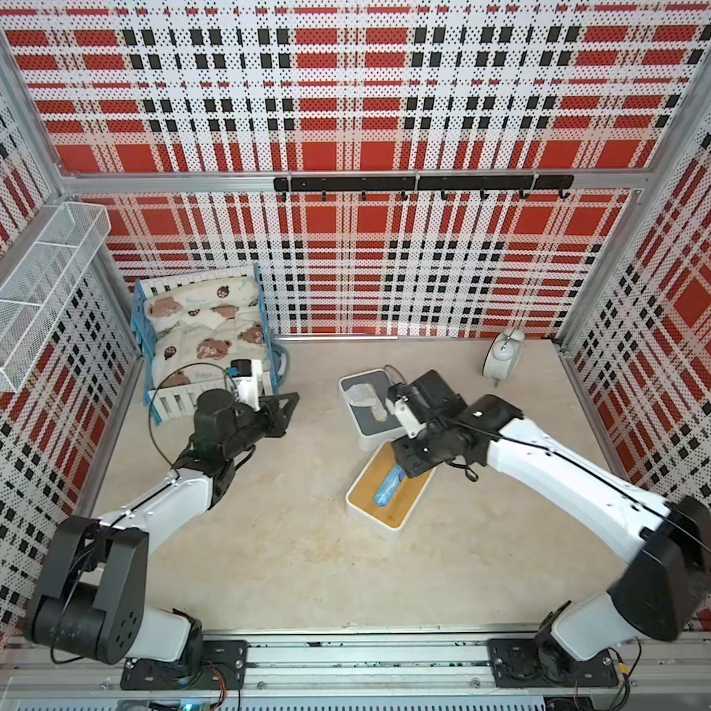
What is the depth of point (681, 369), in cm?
86.7
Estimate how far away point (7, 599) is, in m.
0.779
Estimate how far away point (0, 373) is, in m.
0.626
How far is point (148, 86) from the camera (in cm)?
79.6
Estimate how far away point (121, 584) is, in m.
0.436
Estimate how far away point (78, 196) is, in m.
0.939
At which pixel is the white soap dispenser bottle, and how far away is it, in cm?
(504, 354), 104.7 cm
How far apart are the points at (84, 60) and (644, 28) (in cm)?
93.2
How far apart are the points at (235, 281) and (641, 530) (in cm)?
93.6
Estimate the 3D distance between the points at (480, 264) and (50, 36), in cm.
94.6
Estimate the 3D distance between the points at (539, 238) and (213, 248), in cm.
76.7
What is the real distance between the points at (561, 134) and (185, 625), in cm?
107.1
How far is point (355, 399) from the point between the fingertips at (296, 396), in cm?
19.2
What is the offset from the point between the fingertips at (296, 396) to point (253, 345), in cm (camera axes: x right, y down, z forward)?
-12.6, -11.6, 24.3
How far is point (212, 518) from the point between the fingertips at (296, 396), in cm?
30.9
